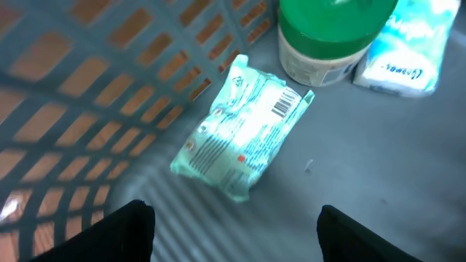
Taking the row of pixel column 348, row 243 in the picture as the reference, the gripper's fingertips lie above it.
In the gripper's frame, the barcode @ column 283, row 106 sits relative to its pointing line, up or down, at 0.003 metres up.
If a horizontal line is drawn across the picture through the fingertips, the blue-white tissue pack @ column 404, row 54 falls above it.
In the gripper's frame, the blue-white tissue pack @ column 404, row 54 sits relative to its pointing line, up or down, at 0.047 metres up.
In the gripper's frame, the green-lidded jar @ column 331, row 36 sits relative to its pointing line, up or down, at 0.061 metres up.
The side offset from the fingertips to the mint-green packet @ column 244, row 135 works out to 0.009 metres right.
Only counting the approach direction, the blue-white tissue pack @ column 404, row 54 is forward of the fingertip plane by 0.115 metres.
